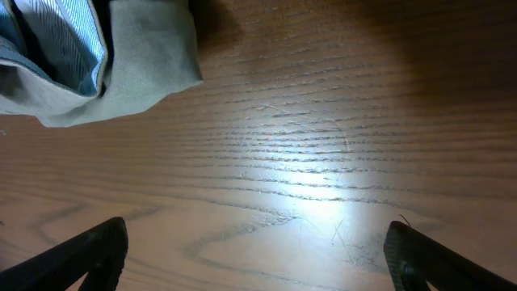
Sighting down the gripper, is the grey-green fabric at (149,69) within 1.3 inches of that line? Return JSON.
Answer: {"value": false}
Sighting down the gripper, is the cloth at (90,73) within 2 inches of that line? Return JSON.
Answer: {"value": false}
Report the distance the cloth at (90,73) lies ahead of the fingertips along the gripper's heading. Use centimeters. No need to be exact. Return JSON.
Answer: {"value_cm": 5}
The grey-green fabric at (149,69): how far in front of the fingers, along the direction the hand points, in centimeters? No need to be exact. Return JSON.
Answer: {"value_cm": 5}
